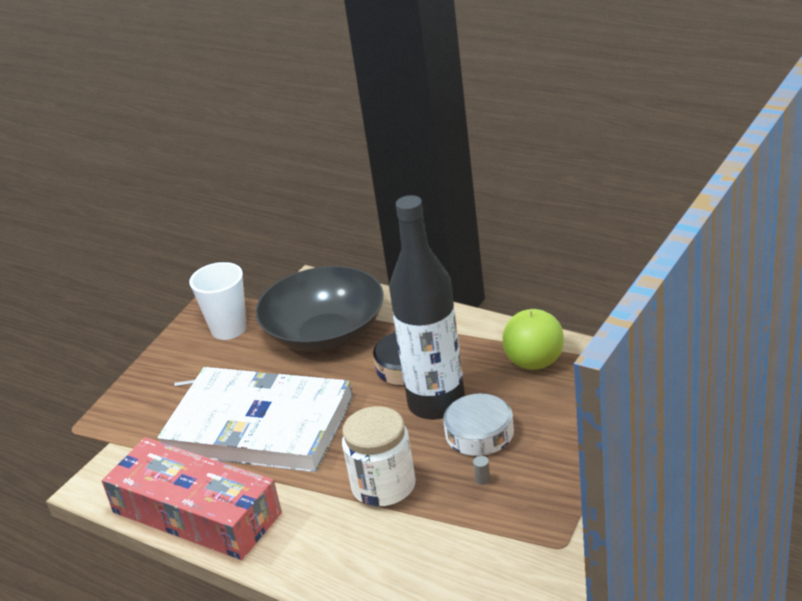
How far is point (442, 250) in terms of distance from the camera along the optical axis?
10.081 ft

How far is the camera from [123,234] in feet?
12.616

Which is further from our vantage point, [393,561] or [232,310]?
[232,310]

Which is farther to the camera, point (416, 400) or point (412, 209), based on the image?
point (416, 400)

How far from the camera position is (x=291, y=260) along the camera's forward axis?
359.6cm

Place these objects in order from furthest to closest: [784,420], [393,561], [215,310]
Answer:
[215,310]
[784,420]
[393,561]

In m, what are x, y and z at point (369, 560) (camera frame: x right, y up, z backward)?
(-0.035, -0.293, -1.367)

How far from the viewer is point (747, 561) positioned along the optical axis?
4.806 feet

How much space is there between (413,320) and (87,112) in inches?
137.27

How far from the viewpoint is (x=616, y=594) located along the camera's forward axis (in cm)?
103.3

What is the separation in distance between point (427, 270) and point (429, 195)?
157.0cm

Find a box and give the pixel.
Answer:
(193,497)

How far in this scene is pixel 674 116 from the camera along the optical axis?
4.029 m

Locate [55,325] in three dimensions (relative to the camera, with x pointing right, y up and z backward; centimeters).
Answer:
(-98.7, -7.3, -346.5)

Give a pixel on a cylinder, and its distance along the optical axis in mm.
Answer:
(481,470), 1427 mm

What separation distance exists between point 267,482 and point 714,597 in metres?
0.523

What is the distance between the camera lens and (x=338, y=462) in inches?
59.26

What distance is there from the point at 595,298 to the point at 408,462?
191.2cm

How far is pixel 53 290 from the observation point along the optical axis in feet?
11.891
